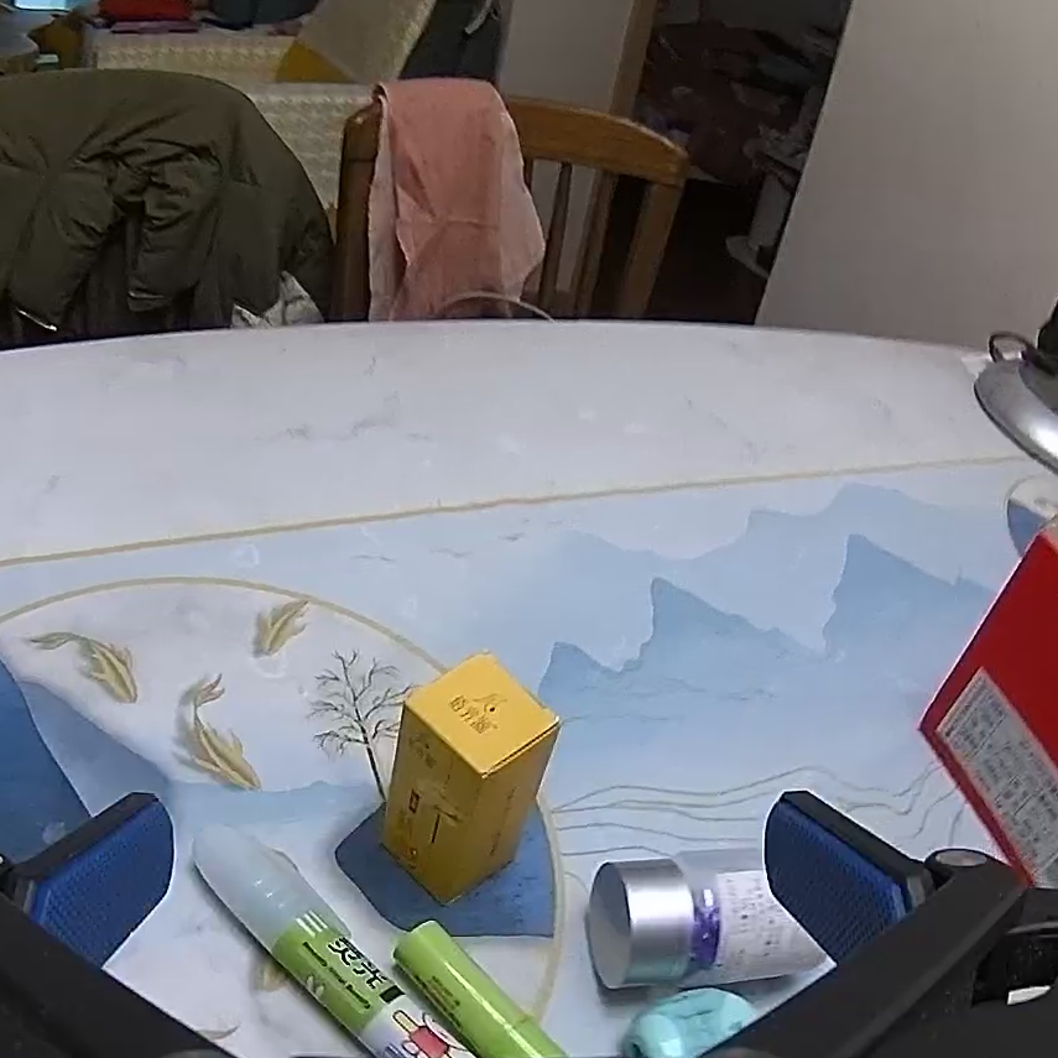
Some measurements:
In reality, the yellow carton at 477,740 is 4.2 cm wide.
Between the cloth at 455,227 and the yellow carton at 477,740, the object deeper in the scene is the cloth.
